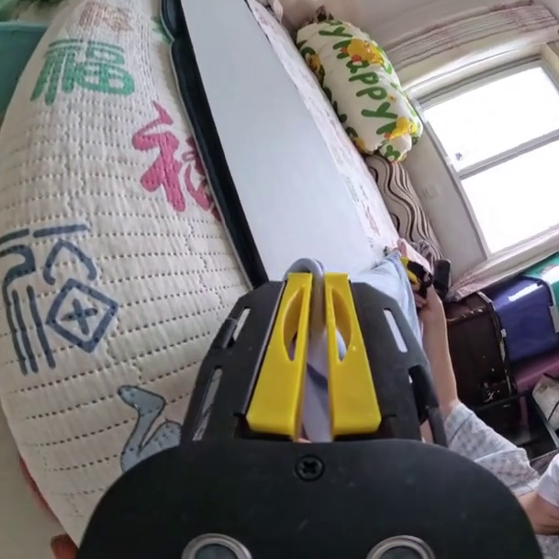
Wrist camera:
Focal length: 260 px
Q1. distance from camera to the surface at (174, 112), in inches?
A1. 8.6 inches.

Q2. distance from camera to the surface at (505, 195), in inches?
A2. 61.1 inches.

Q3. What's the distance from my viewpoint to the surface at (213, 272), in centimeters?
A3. 19.6 centimeters.

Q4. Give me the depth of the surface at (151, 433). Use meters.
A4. 0.116 meters.

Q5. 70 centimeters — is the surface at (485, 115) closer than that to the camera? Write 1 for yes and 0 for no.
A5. 0

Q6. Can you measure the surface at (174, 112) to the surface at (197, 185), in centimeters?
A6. 9.2 centimeters.

